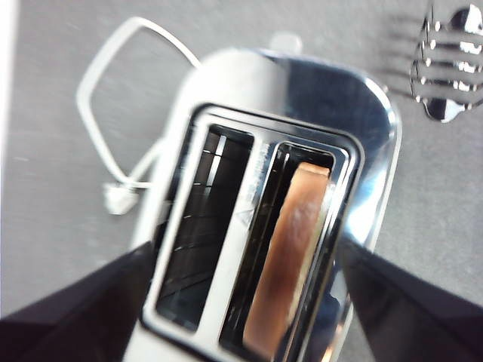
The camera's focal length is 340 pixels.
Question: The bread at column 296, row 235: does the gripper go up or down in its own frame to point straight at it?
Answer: The gripper should go down.

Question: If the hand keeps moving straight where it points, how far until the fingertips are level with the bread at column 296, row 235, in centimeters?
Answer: 6.6 centimeters along the approach axis.

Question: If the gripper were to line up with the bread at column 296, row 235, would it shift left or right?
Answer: Hmm, right.

